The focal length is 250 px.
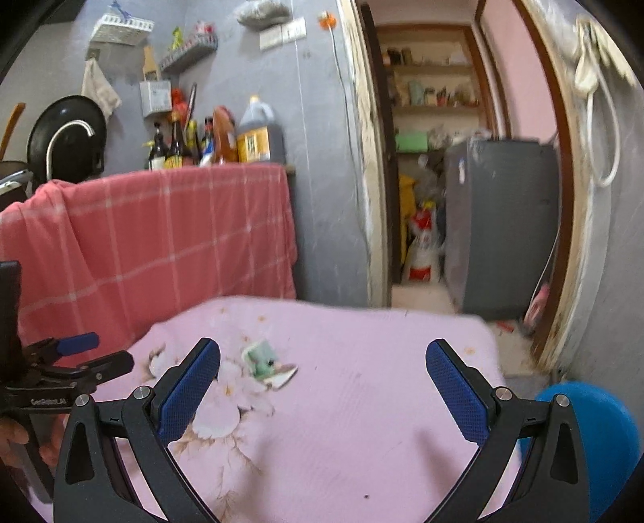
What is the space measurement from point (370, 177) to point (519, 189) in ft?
2.302

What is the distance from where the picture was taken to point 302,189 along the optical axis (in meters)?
0.716

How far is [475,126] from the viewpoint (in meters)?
1.394

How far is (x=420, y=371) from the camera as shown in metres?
0.204

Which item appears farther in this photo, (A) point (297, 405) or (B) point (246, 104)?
(B) point (246, 104)

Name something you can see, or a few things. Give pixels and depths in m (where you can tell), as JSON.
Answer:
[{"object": "blue bin", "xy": [604, 435]}, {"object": "red checked cloth", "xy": [161, 241], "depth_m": 0.327}, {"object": "grey cabinet", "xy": [499, 225], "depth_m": 0.828}, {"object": "pink flowered cloth", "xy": [362, 423], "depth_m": 0.159}, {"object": "crumpled green-and-white wrapper", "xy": [268, 364], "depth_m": 0.241}]

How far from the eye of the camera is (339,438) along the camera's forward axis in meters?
0.148

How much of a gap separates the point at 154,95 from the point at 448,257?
1651mm

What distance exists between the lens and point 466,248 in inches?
37.84

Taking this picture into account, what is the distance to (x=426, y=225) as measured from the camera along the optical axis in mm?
1436

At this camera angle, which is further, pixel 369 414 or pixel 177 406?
pixel 369 414

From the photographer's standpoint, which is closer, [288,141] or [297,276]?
[288,141]

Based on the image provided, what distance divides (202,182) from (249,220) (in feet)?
0.512

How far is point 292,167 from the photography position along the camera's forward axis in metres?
0.692

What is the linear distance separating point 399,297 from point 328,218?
856 mm

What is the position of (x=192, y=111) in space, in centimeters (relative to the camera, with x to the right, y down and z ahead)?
(-51.1, -63.3, 74.9)

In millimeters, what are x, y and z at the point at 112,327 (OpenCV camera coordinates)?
(-295, 84, 254)

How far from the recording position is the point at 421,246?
1479 mm
